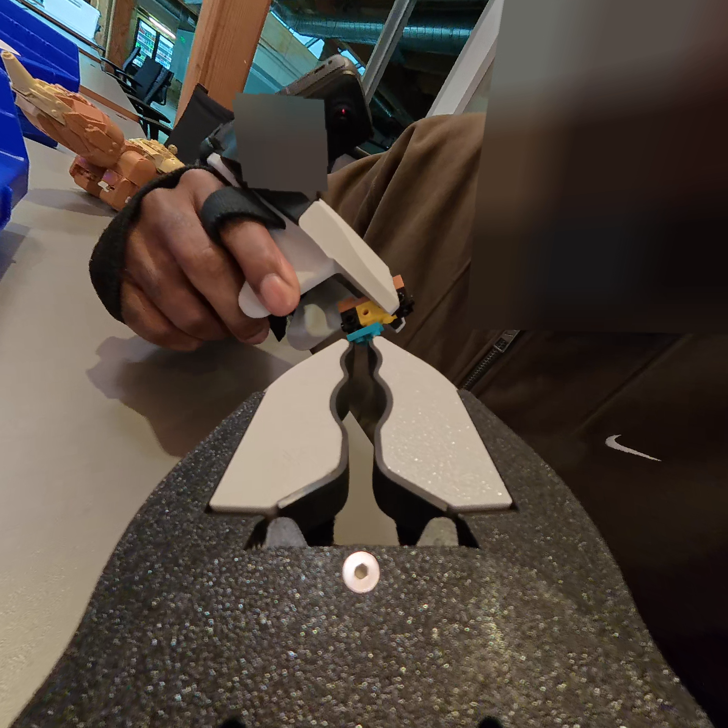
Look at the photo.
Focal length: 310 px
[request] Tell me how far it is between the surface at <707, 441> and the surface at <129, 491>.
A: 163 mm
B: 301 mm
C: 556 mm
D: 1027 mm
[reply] B: 301 mm
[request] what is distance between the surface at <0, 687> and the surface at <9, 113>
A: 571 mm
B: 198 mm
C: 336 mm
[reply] C: 336 mm
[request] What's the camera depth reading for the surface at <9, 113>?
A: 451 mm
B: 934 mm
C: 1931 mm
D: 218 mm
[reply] D: 218 mm
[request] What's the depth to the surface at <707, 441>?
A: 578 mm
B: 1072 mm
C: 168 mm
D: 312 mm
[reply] C: 168 mm
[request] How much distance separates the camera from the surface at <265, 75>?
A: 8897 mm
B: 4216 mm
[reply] B: 4216 mm
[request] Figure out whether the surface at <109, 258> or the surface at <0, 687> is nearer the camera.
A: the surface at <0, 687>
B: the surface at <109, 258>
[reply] A: the surface at <0, 687>
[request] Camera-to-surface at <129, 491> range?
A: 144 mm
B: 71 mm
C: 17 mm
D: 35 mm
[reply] A: 144 mm
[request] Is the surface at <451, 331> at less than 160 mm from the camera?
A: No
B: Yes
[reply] A: No
